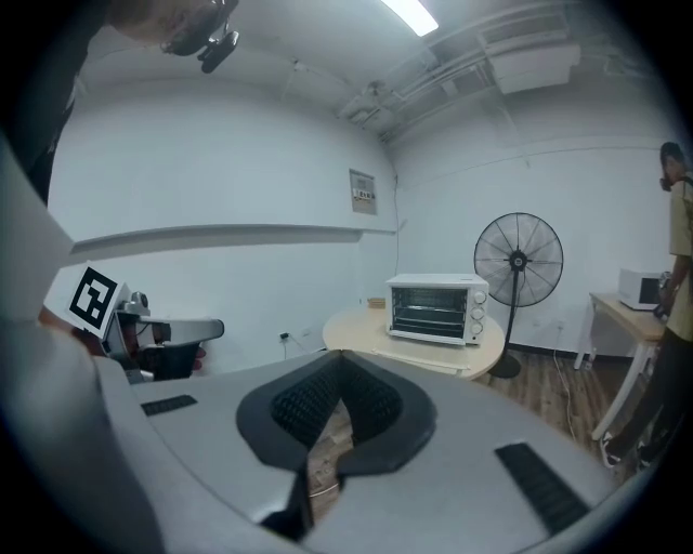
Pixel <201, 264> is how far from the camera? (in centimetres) 111.7 centimetres
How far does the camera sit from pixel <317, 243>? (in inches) 69.8 inches
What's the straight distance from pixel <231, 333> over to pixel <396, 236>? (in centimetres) 245.4 centimetres
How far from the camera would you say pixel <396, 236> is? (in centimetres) 242.9 centimetres
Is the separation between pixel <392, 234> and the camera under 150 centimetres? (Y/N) N
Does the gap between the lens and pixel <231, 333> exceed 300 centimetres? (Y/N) N
